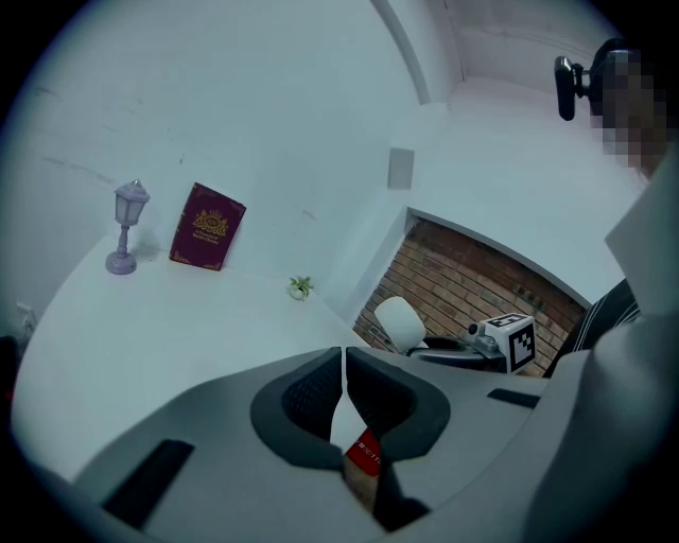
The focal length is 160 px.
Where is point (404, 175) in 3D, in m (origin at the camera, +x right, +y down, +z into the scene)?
(0.347, -0.516, 0.766)

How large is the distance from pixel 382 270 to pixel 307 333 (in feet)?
2.229

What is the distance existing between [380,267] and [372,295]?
0.187 m

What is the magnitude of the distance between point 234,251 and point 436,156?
115.3 cm

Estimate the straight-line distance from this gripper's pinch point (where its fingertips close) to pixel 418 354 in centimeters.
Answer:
10.1

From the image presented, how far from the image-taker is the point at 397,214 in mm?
822

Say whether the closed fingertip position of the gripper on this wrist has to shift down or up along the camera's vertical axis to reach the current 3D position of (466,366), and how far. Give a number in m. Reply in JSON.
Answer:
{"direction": "down", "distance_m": 0.065}

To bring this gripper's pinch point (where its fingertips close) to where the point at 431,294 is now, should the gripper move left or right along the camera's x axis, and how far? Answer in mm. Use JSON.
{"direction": "right", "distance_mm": 494}

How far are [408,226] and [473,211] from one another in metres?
0.388

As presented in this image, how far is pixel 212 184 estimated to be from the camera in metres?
0.345

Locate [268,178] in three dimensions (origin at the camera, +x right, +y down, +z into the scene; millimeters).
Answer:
(-233, -295, 451)

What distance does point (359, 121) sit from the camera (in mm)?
535

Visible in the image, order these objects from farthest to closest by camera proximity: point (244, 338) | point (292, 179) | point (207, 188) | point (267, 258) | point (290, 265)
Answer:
point (290, 265) > point (267, 258) > point (292, 179) > point (207, 188) > point (244, 338)

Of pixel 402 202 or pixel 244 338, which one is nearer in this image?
pixel 244 338

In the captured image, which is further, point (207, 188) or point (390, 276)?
point (390, 276)

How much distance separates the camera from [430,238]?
0.884 meters

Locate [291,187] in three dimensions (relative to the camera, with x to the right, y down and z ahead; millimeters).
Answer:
(-177, -294, 517)

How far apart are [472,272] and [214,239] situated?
112.3cm

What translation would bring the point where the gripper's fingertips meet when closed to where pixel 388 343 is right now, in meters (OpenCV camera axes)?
(0.275, 0.383, 0.769)

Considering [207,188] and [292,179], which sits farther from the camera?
[292,179]

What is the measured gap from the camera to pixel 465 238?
30.23 inches

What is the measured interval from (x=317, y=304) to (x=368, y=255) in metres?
0.392

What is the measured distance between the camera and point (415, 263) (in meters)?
0.904

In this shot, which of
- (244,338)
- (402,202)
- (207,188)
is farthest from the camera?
(402,202)

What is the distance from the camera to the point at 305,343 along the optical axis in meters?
0.392

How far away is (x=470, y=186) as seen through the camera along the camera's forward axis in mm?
635

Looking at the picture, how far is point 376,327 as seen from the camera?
0.945 m
